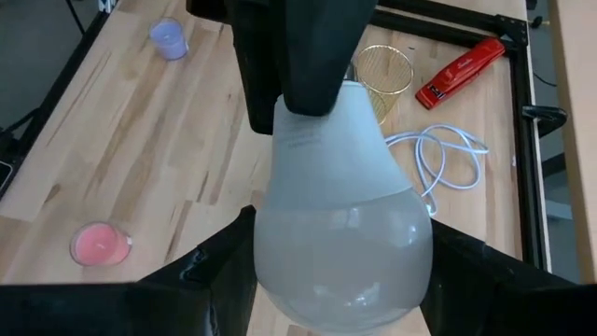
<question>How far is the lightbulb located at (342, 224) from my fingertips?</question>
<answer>Distance from the fingertips to the lightbulb located at (342, 224): 0.032 m.</answer>
